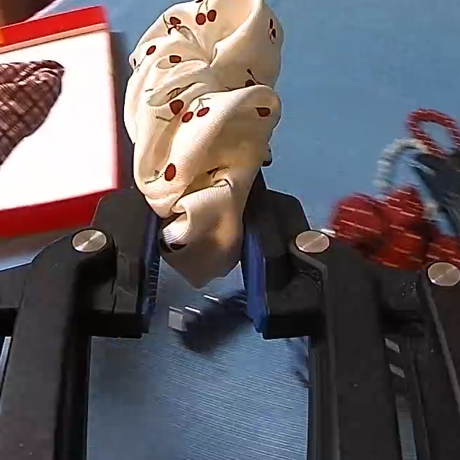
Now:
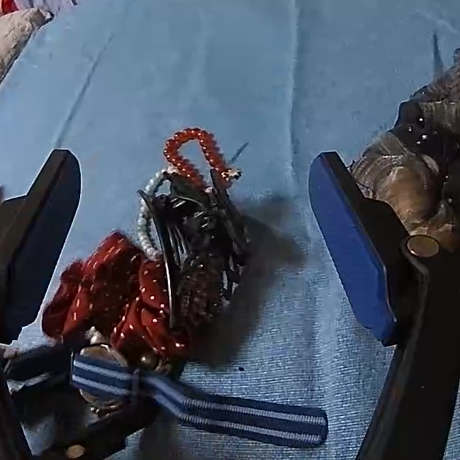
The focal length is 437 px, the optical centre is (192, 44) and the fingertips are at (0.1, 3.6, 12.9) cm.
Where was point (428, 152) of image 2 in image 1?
out of view
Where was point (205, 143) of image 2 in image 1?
[454, 133]
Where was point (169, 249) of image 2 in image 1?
out of view
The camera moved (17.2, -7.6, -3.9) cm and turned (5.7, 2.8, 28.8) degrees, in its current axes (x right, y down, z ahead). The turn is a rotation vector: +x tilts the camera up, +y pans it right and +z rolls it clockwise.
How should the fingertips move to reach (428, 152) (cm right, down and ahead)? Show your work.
In image 1: out of view, so can't triangulate
Depth ≈ 14.5 cm
Right of the camera ≈ 9.0 cm
Down from the camera ≈ 4.1 cm
From the fingertips = (right, down, depth) - fingertips = (9.0, 4.1, 14.5) - (0.1, 3.6, 12.9) = (8.9, 0.5, 1.6) cm
Is that point where the fingertips would close? no
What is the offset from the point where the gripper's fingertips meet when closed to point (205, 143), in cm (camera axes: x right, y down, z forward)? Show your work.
In image 1: (454, 133)
Lens distortion: too large to triangulate
Depth ≈ 30.6 cm
Right of the camera ≈ 0.9 cm
Down from the camera ≈ 7.1 cm
From the fingertips = (right, down, depth) - fingertips = (0.9, 7.1, 30.6) - (0.1, 3.6, 12.9) = (0.8, 3.5, 17.7) cm
Is that point where the fingertips would close? no
